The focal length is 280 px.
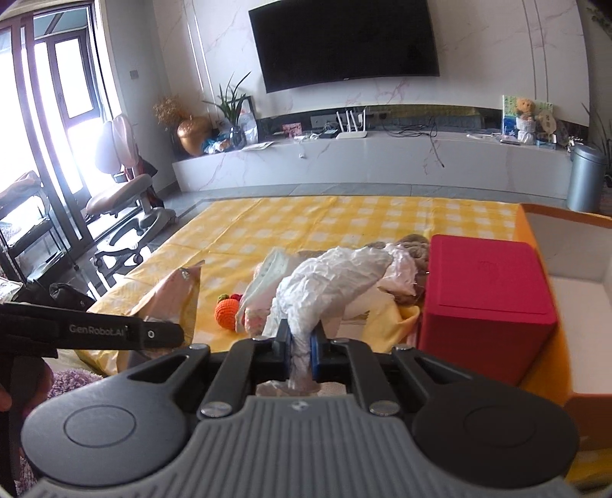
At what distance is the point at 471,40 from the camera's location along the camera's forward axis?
113.5cm

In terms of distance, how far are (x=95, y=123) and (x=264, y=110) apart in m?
2.363

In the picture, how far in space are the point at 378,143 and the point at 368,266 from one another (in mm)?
1665

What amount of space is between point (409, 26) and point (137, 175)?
1.980 m

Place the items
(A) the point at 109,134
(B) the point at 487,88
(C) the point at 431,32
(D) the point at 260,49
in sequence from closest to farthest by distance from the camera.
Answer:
1. (C) the point at 431,32
2. (B) the point at 487,88
3. (A) the point at 109,134
4. (D) the point at 260,49

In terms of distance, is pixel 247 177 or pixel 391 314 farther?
pixel 247 177

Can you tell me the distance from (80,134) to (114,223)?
1512 millimetres

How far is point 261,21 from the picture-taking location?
4.789 feet

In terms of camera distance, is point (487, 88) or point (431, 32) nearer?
point (431, 32)

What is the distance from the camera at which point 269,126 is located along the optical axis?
2.081 meters

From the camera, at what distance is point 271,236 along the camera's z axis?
1.884 feet

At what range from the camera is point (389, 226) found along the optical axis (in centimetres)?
52.0

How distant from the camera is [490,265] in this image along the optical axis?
0.721 feet

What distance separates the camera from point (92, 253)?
186.8cm

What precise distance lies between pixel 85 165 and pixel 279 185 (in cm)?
249.4

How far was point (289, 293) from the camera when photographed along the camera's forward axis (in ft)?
0.432

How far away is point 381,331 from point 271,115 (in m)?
2.108

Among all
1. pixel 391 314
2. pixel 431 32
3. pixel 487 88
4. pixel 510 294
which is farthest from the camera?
pixel 487 88

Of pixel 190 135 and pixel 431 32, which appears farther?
pixel 190 135

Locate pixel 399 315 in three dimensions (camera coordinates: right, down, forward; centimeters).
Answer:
(10.4, 6.1, 29.2)

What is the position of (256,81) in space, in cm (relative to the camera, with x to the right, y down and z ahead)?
(-34.4, -133.3, 186.0)

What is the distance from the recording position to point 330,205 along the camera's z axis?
2.104 feet

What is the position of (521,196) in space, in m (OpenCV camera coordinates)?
(1.320, -0.368, 1.321)
